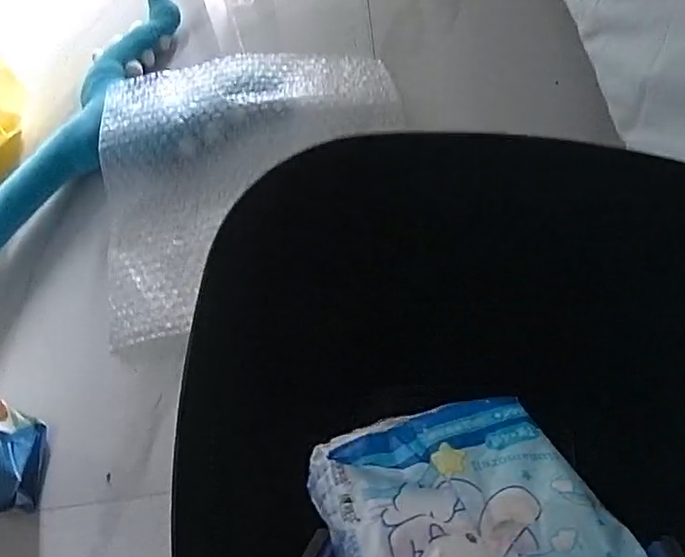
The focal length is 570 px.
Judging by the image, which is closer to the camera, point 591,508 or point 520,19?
point 591,508

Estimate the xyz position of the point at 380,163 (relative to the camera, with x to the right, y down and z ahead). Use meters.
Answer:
(0.012, -0.040, 0.194)

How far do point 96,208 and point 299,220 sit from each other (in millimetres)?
430

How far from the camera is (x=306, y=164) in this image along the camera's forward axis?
0.625 ft

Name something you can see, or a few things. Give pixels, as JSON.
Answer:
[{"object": "dark bin", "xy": [517, 302]}]

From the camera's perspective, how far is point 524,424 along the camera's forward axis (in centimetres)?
11.7

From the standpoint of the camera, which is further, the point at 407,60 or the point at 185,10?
the point at 185,10

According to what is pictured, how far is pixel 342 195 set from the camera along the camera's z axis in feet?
0.650

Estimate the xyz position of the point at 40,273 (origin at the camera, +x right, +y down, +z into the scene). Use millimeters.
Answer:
(-314, -21, 527)

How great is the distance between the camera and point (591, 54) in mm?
332

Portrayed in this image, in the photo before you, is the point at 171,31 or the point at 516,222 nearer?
the point at 516,222

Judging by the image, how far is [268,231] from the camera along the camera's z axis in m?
0.191

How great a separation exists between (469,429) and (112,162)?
1.650 ft

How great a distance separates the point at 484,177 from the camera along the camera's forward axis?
0.638 ft

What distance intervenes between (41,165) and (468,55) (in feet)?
1.500

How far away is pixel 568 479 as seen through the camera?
0.105m

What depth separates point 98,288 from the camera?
1.674 feet

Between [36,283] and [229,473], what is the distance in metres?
0.454
